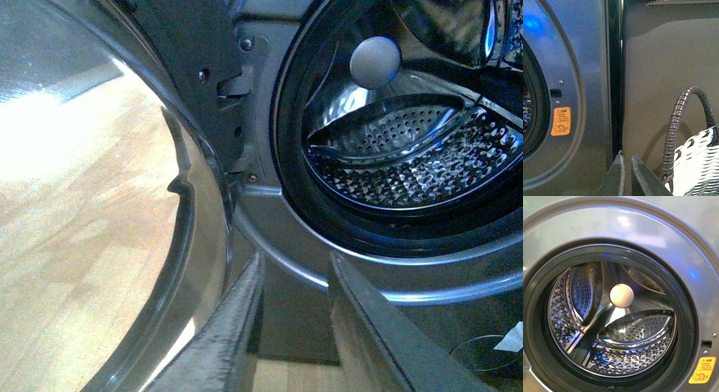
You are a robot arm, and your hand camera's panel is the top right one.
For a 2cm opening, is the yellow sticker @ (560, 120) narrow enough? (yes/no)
no
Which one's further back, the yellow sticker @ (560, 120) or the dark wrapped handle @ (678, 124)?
the yellow sticker
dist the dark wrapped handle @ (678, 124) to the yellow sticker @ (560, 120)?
21.5cm
